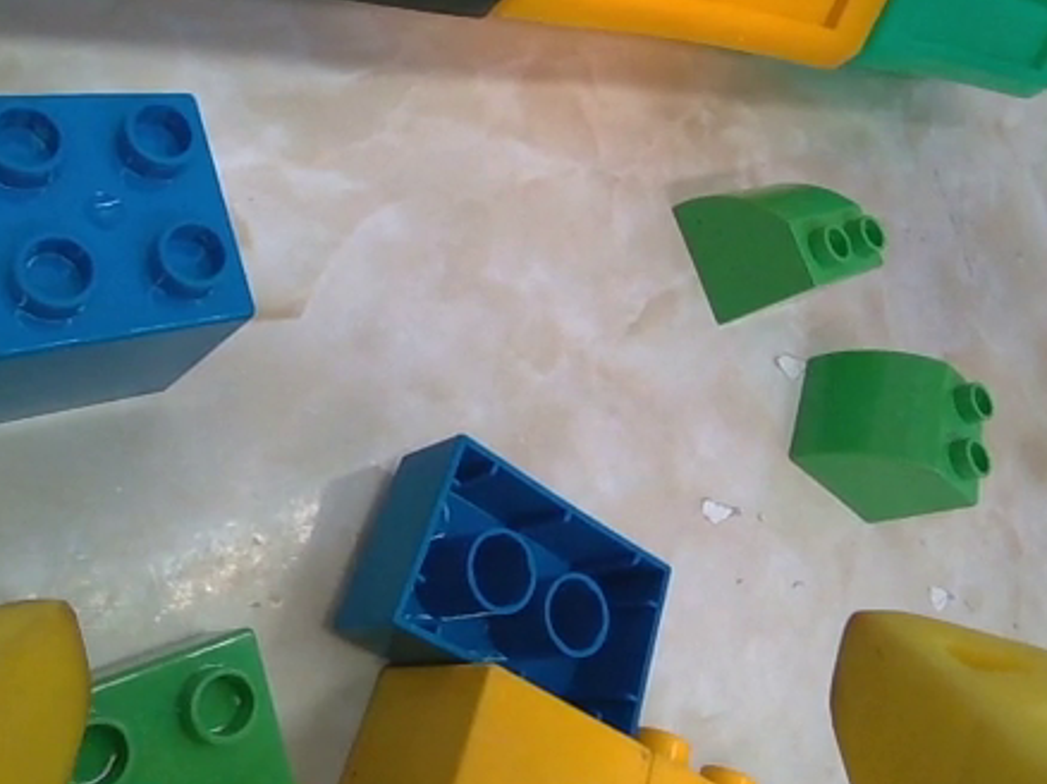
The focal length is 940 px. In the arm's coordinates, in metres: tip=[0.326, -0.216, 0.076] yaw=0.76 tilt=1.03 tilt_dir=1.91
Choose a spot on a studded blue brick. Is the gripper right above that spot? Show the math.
Studded blue brick: pixel (75, 245)
Where the gripper would land: (283, 677)
Gap right in the image ~ -0.040 m
Gap up in the image ~ 0.042 m
Image right, in the arm's axes = (cos(yaw), sin(yaw)) = (cos(0.76), sin(0.76)) = (0.725, 0.689)
Image up, in the arm's axes = (-sin(yaw), cos(yaw)) = (-0.689, 0.725)
Move = gap right * image right + gap up * image up = -0.040 * (0.725, 0.689) + 0.042 * (-0.689, 0.725) = (-0.058, 0.003) m
Target = tip + move = (0.326, -0.216) + (-0.058, 0.003) = (0.268, -0.213) m
Length of the move = sqrt((-0.058)**2 + 0.003**2) = 0.058 m
Lined up (within 0.02 m)? 0.058 >= 0.02, so no
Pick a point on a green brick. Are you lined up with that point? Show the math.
Green brick: pixel (182, 758)
Where the gripper would land: (283, 677)
Gap right in the image ~ -0.012 m
Gap up in the image ~ -0.010 m
Image right, in the arm's axes = (cos(yaw), sin(yaw)) = (cos(0.76), sin(0.76)) = (0.725, 0.689)
Image up, in the arm's axes = (-sin(yaw), cos(yaw)) = (-0.689, 0.725)
Move = gap right * image right + gap up * image up = -0.012 * (0.725, 0.689) + (-0.010) * (-0.689, 0.725) = (-0.002, -0.016) m
Target = tip + move = (0.326, -0.216) + (-0.002, -0.016) = (0.324, -0.232) m
Length of the move = sqrt((-0.002)**2 + (-0.016)**2) = 0.016 m
Lined up (within 0.02 m)? 0.016 < 0.02, so yes
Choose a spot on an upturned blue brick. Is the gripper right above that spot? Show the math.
Upturned blue brick: pixel (505, 567)
Where the gripper would land: (283, 677)
Gap right in the image ~ 0.037 m
Gap up in the image ~ 0.019 m
Image right, in the arm's axes = (cos(yaw), sin(yaw)) = (cos(0.76), sin(0.76)) = (0.725, 0.689)
Image up, in the arm's axes = (-sin(yaw), cos(yaw)) = (-0.689, 0.725)
Move = gap right * image right + gap up * image up = 0.037 * (0.725, 0.689) + 0.019 * (-0.689, 0.725) = (0.014, 0.039) m
Target = tip + move = (0.326, -0.216) + (0.014, 0.039) = (0.340, -0.177) m
Length of the move = sqrt(0.014**2 + 0.039**2) = 0.041 m
Lined up (within 0.02 m)? 0.041 >= 0.02, so no
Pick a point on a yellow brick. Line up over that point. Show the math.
Yellow brick: pixel (517, 782)
Where the gripper would land: (283, 677)
Gap right in the image ~ 0.030 m
Gap up in the image ~ -0.012 m
Image right, in the arm's axes = (cos(yaw), sin(yaw)) = (cos(0.76), sin(0.76)) = (0.725, 0.689)
Image up, in the arm's axes = (-sin(yaw), cos(yaw)) = (-0.689, 0.725)
Move = gap right * image right + gap up * image up = 0.030 * (0.725, 0.689) + (-0.012) * (-0.689, 0.725) = (0.030, 0.012) m
Target = tip + move = (0.326, -0.216) + (0.030, 0.012) = (0.356, -0.204) m
Length of the move = sqrt(0.030**2 + 0.012**2) = 0.032 m
Lined up before moving (within 0.02 m)? 0.032 >= 0.02, so no
